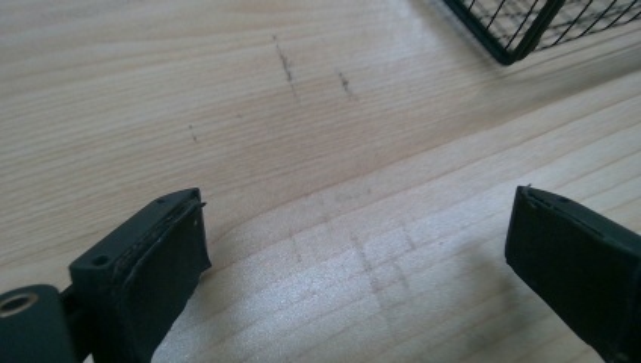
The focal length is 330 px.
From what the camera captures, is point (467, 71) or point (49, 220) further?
point (467, 71)

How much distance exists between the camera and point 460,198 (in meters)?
0.12

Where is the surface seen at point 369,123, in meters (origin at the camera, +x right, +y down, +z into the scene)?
(0.019, -0.023, 0.130)

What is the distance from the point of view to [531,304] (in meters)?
0.10

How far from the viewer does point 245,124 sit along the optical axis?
0.429ft

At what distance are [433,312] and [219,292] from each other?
6.5 cm

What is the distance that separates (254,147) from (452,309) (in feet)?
0.29

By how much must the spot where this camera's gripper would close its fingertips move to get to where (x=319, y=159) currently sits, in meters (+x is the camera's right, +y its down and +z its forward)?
(-0.010, -0.016, 0.010)

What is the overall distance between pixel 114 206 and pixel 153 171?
0.02 meters

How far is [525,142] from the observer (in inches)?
4.92

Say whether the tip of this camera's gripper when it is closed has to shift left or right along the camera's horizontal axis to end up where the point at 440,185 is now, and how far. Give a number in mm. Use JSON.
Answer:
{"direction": "right", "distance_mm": 33}

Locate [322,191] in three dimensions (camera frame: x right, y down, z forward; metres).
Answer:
(0.001, 0.003, 0.117)

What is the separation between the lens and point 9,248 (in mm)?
109

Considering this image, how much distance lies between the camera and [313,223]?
0.366ft

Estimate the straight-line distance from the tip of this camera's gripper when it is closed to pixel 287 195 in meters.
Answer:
0.02

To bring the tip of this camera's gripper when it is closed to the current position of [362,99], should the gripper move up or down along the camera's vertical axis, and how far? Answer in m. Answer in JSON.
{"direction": "up", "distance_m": 0.042}

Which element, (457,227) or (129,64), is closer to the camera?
(457,227)

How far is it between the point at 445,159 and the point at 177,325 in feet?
0.35

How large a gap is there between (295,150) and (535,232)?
81 millimetres

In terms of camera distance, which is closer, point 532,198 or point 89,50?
point 532,198

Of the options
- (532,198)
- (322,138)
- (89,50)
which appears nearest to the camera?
(532,198)

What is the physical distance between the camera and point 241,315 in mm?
98

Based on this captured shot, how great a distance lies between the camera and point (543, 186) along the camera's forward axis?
116 mm

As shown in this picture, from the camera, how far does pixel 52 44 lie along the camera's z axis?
15.4cm

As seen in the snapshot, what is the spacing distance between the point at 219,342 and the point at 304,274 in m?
0.03

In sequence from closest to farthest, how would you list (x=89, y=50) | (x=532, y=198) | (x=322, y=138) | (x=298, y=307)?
(x=532, y=198), (x=298, y=307), (x=322, y=138), (x=89, y=50)

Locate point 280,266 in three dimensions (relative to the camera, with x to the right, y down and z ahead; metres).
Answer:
(-0.013, 0.027, 0.105)
